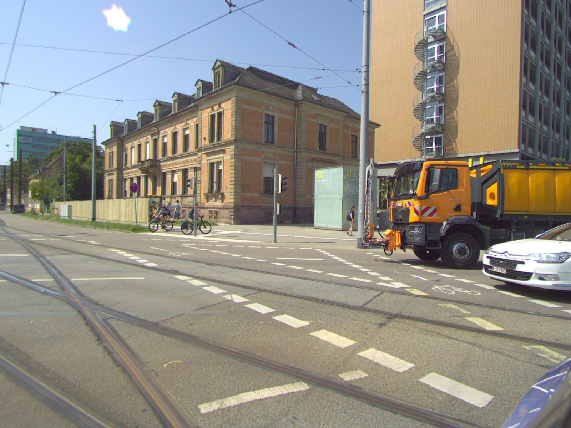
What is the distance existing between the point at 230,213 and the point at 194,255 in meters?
18.0

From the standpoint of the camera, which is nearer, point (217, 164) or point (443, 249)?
point (443, 249)

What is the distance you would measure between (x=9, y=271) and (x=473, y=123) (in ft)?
149

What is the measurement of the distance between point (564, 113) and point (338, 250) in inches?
2206

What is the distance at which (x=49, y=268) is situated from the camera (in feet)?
25.8

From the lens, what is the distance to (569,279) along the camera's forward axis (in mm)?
6359

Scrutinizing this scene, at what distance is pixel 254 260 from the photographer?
9856 millimetres

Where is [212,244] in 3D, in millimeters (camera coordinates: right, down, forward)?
(-3082, 1233, 14716)

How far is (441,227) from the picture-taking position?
1047cm

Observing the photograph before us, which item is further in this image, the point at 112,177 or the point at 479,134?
the point at 112,177

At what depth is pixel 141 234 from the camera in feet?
62.1

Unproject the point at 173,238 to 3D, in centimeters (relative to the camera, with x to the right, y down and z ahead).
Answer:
(-554, 116, 1717)

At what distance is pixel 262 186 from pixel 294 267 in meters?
21.5

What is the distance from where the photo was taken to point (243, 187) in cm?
2871

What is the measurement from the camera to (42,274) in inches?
280

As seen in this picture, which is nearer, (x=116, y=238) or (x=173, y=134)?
(x=116, y=238)

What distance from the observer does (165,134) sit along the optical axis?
3976cm

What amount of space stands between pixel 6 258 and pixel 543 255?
39.9 ft

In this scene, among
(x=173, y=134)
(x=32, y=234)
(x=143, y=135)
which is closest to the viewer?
(x=32, y=234)

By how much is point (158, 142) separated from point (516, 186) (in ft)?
124

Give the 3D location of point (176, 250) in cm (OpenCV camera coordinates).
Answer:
(-372, 118, 1179)

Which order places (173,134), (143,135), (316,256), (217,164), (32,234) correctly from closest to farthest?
(316,256) < (32,234) < (217,164) < (173,134) < (143,135)

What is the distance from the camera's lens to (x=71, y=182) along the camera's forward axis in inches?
2309
